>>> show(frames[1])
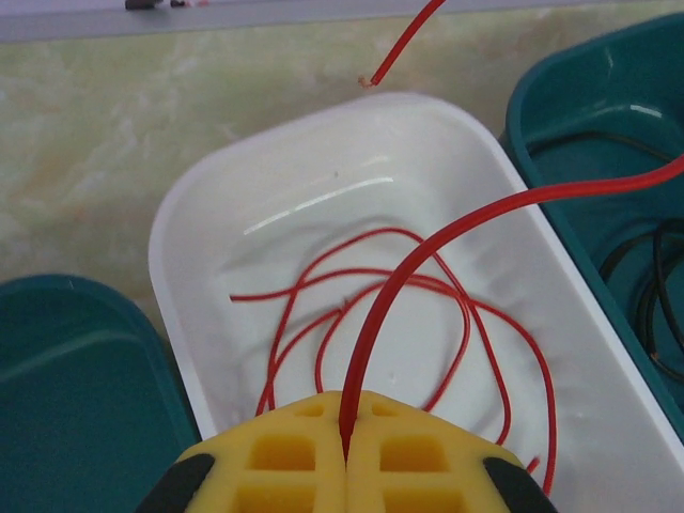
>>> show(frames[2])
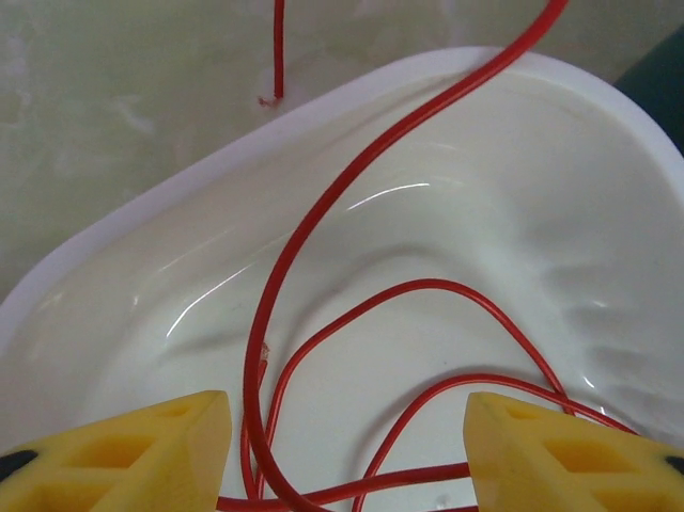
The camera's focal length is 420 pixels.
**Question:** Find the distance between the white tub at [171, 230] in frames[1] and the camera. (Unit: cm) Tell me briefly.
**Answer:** Estimated at 17.8 centimetres.

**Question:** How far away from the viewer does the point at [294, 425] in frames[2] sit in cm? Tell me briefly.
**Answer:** 14.3 centimetres.

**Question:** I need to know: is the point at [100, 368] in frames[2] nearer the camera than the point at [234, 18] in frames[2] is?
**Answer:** yes

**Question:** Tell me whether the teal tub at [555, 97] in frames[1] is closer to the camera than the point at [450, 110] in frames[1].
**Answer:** no

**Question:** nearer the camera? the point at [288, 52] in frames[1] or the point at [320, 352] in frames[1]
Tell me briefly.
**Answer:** The point at [320, 352] in frames[1], it seems.

